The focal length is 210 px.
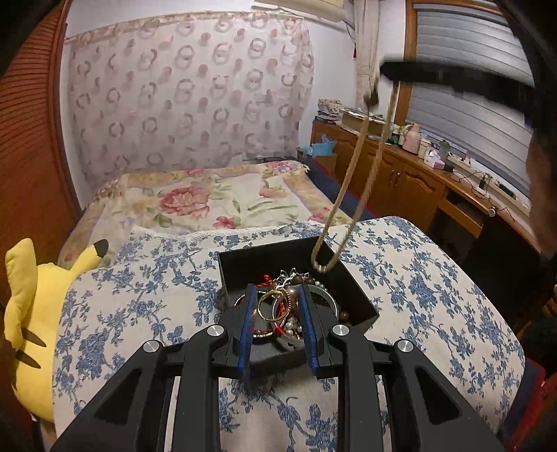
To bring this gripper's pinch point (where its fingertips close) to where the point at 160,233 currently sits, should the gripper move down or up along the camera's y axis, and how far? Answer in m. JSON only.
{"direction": "up", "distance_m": 0.045}

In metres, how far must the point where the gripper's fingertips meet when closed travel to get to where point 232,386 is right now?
0.12

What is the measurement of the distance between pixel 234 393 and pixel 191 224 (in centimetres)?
75.0

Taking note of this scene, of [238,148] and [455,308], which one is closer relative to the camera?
[455,308]

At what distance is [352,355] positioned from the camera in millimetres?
64

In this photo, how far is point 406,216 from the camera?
1313mm

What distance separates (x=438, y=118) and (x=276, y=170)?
1.47 m

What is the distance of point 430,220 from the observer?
113.1 centimetres

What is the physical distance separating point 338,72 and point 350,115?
74.3 cm

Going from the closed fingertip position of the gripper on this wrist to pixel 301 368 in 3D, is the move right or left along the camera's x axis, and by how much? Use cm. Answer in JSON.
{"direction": "right", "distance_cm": 2.4}

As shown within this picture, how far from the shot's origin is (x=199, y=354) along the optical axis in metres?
0.07

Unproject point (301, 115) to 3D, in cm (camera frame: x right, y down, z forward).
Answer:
(24.0, -122.7, 190.7)

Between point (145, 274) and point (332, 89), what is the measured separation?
7.938 ft

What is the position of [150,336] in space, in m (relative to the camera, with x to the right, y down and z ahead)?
(-0.144, 0.112, 0.190)

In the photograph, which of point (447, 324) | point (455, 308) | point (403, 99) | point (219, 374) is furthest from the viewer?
point (403, 99)

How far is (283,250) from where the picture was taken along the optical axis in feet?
0.84

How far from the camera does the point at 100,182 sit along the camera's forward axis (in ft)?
4.78

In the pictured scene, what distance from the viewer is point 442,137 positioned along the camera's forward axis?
124.2 centimetres

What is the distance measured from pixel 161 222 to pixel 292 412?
2.801 ft

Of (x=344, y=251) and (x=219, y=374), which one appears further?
(x=344, y=251)

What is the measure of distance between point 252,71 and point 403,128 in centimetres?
138.6

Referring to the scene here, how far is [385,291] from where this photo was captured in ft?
0.89

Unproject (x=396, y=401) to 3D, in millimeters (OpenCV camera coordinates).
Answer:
(40, 55, 47)

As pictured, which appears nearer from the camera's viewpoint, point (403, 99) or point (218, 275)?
point (218, 275)

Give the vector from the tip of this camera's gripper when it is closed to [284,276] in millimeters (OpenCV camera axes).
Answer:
(8, 14, 131)

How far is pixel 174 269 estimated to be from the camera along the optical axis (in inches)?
10.76

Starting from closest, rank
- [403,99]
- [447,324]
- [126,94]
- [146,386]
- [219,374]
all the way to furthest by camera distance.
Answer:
[146,386], [219,374], [447,324], [126,94], [403,99]
